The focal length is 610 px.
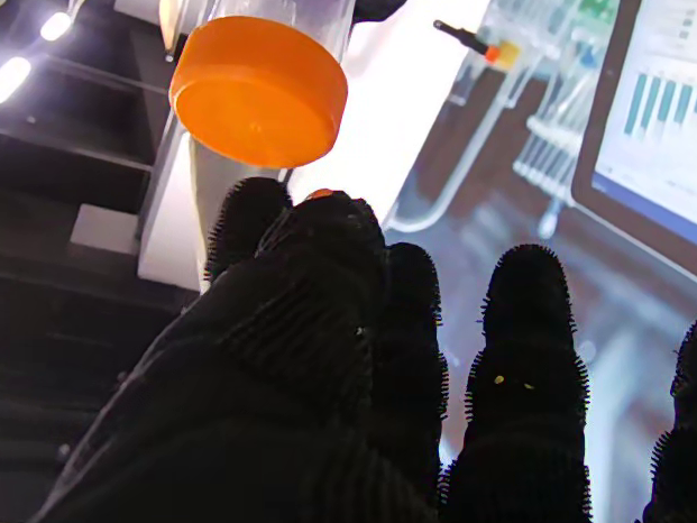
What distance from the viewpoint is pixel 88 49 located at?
5.002 metres

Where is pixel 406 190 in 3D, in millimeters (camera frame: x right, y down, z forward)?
(112, -137, 1157)

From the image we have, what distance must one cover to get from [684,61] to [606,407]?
0.431m

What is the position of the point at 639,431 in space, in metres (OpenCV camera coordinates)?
(0.321, 0.186, 0.674)

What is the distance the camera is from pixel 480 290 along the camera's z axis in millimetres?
942

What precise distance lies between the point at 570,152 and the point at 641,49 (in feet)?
0.518

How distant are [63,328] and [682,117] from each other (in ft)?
13.146

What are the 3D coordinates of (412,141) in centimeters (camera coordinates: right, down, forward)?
(11.7, -21.7, 110.1)

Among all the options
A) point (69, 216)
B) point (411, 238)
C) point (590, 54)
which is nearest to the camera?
point (590, 54)

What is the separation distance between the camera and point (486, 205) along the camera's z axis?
0.971 m

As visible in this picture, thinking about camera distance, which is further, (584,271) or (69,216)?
(69,216)

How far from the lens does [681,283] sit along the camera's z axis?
26.53 inches

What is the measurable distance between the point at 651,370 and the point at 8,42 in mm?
5328

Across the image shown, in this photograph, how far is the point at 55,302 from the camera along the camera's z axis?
3927 millimetres

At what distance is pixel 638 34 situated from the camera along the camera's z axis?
800mm

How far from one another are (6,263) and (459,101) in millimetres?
3762

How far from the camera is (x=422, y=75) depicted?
3.729 feet

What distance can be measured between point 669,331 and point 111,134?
481.1cm

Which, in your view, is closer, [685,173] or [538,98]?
[685,173]

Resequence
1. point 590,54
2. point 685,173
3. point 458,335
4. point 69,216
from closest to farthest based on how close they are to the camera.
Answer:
point 685,173 < point 590,54 < point 458,335 < point 69,216

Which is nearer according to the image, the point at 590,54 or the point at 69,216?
the point at 590,54

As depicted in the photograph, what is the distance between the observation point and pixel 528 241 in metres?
0.883

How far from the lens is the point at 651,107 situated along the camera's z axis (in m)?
0.759
